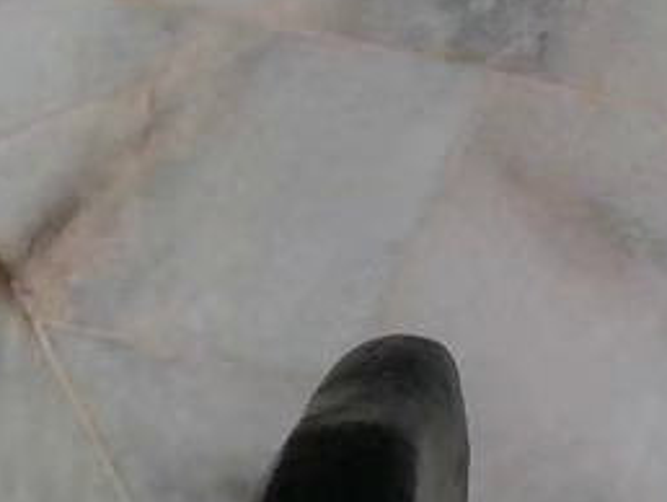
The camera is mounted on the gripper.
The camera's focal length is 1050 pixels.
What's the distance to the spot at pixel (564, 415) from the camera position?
Around 25.4 inches
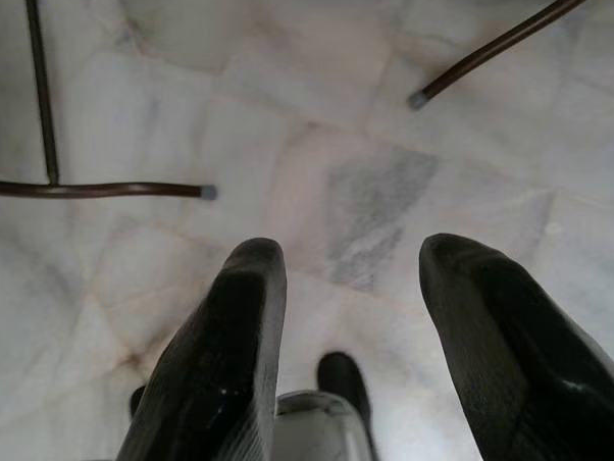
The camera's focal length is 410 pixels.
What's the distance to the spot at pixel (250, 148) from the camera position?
Around 29.1 inches
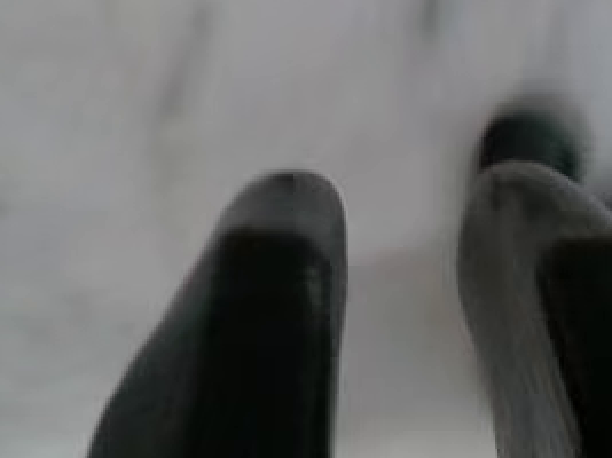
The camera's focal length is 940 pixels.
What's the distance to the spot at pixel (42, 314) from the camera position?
Around 27.8 inches
